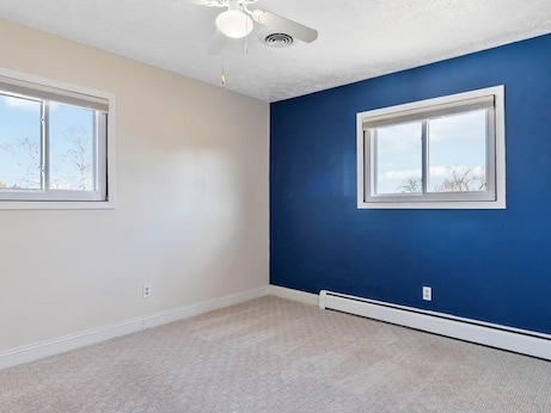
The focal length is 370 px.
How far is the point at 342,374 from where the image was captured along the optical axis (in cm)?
250

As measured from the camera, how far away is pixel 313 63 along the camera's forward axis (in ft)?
11.0

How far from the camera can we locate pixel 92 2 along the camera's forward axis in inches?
93.4

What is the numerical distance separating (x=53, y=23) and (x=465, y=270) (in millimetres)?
3695

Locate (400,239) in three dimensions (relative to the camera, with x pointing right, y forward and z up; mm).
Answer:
(1198, 3530, -312)

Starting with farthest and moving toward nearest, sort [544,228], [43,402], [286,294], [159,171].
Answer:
[286,294] → [159,171] → [544,228] → [43,402]

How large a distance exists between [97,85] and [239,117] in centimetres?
162

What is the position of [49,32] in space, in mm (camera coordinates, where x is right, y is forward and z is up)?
(-1679, 2812, 1297)

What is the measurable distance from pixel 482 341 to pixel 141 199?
3.11 metres

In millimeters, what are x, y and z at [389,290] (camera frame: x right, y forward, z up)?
(1105, 3612, -816)

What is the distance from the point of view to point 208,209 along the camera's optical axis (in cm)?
401

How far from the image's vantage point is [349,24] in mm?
2599

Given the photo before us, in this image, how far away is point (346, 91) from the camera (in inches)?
156

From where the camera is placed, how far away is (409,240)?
11.4ft

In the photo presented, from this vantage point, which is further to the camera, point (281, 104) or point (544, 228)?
point (281, 104)

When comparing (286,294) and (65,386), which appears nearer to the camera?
(65,386)

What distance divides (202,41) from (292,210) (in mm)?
2215

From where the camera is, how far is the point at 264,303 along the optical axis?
4.30m

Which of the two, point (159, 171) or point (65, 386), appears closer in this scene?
point (65, 386)

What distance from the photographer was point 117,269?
10.7 ft

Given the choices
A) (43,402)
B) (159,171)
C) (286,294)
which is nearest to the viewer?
(43,402)

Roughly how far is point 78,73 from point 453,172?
3252mm

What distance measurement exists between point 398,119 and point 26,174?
316 centimetres
